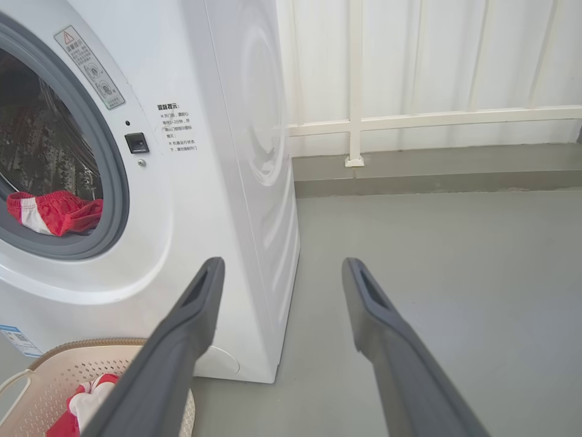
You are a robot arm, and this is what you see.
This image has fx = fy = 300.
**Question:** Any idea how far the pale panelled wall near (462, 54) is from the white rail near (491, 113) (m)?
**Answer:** 0.212

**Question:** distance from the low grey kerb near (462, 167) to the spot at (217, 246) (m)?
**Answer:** 0.970

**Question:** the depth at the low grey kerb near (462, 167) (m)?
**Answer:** 1.026

